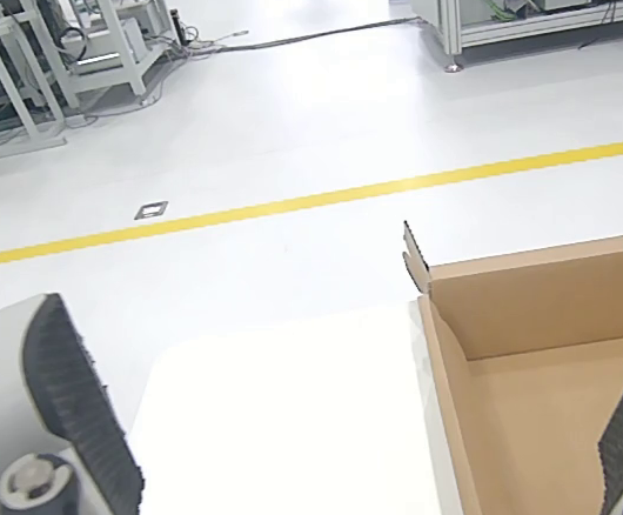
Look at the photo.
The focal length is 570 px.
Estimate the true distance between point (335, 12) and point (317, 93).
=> I'd say 164.9 cm.
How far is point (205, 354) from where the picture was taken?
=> 47.6 cm.
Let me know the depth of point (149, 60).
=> Its depth is about 399.1 cm.
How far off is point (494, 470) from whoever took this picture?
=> Approximately 30.3 cm.
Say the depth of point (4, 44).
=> Maybe 369.7 cm.
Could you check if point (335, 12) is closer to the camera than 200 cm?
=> No.
